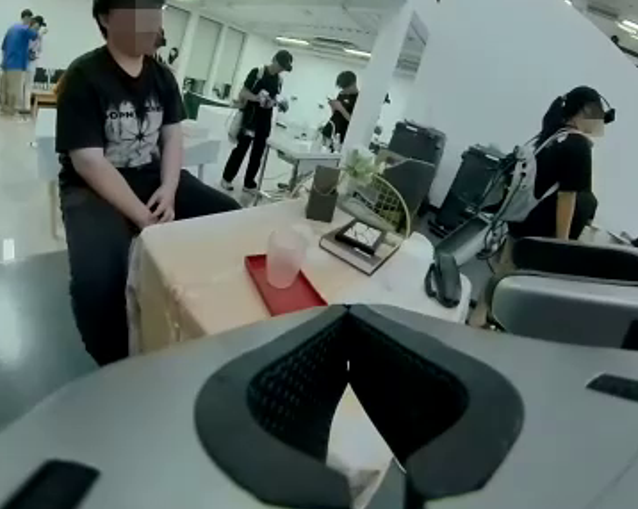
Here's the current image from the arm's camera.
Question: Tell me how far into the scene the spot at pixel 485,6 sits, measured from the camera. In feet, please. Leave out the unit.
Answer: 6.5

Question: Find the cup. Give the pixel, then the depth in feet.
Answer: 287,255, 1.6 ft

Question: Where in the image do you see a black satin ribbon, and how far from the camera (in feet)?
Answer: can't see any black satin ribbon

